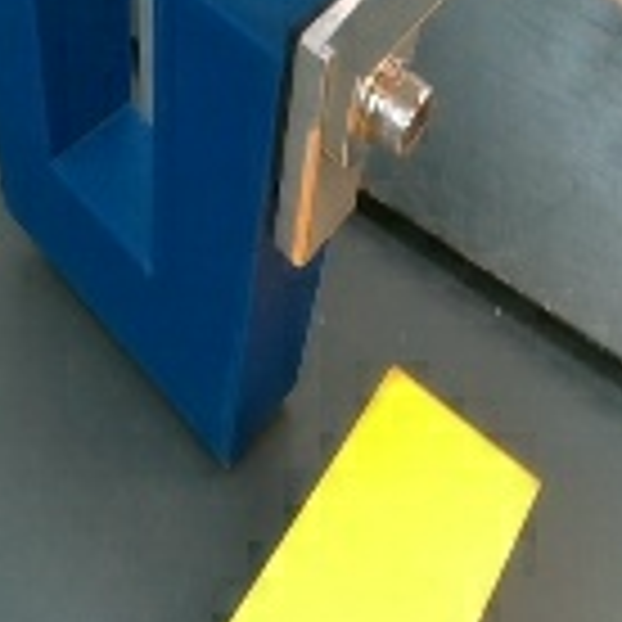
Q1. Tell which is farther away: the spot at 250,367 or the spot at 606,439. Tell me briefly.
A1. Farther: the spot at 606,439

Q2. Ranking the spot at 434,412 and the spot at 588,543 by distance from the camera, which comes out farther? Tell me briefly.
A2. The spot at 588,543 is farther.

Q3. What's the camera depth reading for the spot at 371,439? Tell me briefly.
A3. That's 6.4 inches.

